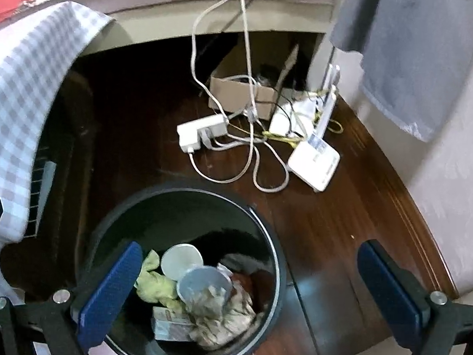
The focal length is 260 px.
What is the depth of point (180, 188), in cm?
33.0
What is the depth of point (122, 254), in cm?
9.1
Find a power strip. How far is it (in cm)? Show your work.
Position in the image: (214, 124)
Endpoints: (179, 140), (226, 125)
Span in pixels = √((226 − 179)² + (140 − 125)²) = 49 px
Real span ≈ 13.4 cm
Depth = focal length × real span ÷ span in pixels = 260 × 13.4 ÷ 49 = 71.1 cm
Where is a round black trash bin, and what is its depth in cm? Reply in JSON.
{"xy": [162, 217], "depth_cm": 36.6}
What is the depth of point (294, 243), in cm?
54.8
